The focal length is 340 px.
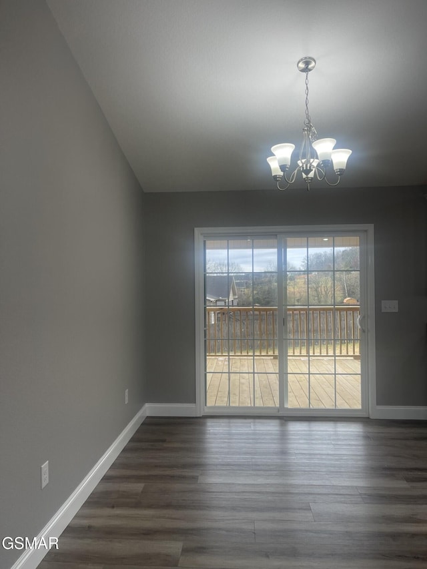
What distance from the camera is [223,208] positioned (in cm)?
385

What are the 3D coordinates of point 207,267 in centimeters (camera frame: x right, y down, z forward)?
(-7, -20, 395)

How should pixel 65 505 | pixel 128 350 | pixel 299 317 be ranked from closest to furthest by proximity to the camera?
pixel 65 505, pixel 128 350, pixel 299 317

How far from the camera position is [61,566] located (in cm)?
171

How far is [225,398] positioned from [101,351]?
70.4 inches

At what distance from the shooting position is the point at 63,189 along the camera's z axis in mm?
2057

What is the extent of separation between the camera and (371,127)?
2895 millimetres

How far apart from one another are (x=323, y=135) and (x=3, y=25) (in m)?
2.40

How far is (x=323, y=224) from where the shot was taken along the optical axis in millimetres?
3779

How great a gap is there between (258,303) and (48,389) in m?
2.52

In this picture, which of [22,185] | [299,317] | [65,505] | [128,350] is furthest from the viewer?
[299,317]

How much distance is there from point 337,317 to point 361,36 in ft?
8.65

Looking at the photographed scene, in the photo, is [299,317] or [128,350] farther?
[299,317]

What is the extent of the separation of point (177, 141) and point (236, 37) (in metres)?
1.14

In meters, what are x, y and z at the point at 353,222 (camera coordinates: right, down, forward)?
(1.55, -0.69, 3.77)

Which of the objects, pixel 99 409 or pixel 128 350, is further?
pixel 128 350

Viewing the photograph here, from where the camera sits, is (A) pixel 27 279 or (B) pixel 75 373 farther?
(B) pixel 75 373

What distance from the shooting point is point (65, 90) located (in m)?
2.11

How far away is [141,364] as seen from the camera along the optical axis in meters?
3.68

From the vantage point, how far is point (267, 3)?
74.0 inches

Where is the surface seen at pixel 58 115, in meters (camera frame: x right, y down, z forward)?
(-0.92, -1.00, 2.02)

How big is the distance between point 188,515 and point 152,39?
296cm

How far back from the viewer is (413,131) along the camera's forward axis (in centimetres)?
295
